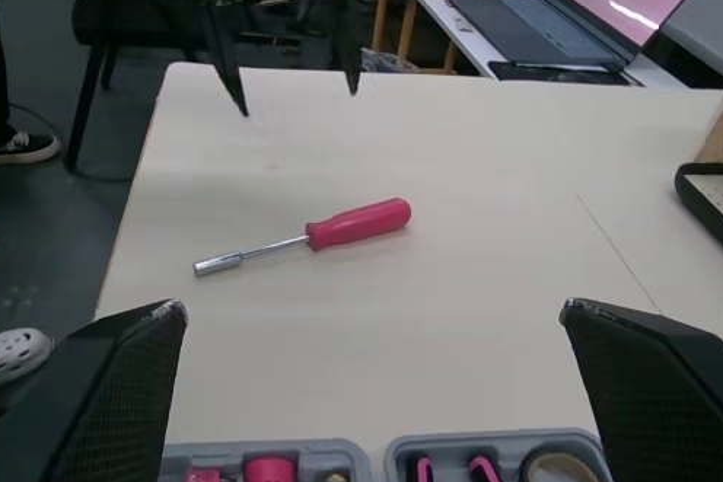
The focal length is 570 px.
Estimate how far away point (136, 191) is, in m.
0.463
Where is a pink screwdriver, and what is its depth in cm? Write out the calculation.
Location: (385, 217)
Edge pixels: (193, 270), (410, 210)
Size in the image = √((410 - 193)² + (270 - 210)²) = 225 px
True size ≈ 16.9 cm
Distance = focal length · true size / size in the image = 570 · 16.9 / 225 = 42.8 cm
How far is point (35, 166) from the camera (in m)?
1.652
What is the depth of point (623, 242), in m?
0.471
